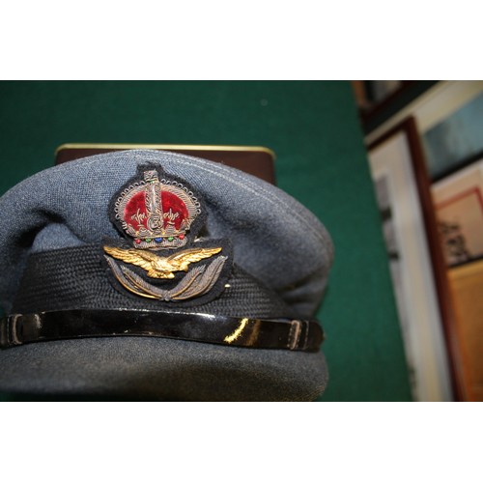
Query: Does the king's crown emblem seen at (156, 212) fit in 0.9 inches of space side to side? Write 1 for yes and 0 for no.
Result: 0
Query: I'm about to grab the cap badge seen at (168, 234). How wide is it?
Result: 2.6 inches
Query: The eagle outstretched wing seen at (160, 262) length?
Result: 2.1 inches
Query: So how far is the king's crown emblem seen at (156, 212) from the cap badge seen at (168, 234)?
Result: 0.5 inches
